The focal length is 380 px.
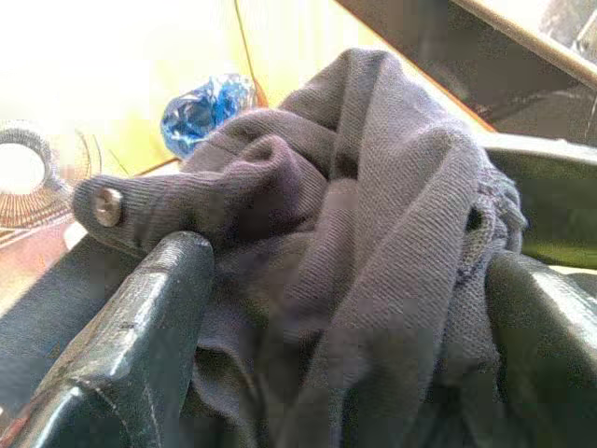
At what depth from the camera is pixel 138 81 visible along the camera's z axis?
3.011ft

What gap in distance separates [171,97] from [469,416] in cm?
104.7

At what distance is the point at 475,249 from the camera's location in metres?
0.084

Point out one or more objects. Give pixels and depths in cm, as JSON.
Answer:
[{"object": "bunched dark grey knit garment", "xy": [373, 251], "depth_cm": 8.2}]

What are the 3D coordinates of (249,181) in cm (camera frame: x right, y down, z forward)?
(-1.3, -1.0, 9.7)

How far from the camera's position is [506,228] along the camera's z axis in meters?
0.091

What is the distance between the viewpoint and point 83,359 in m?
0.057

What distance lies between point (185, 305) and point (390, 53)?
9.3 centimetres

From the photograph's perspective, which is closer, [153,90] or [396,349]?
[396,349]

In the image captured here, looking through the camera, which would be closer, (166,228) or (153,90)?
(166,228)

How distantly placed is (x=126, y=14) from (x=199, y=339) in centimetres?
92.0

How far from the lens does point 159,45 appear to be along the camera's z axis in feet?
2.880

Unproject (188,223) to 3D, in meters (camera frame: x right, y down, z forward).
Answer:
(-0.029, 0.001, 0.097)

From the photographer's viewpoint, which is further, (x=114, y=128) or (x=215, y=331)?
(x=114, y=128)

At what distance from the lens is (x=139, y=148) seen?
108.0 centimetres

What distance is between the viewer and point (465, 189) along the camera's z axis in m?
0.080

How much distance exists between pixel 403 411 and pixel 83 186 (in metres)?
0.093

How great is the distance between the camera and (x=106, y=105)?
931 millimetres
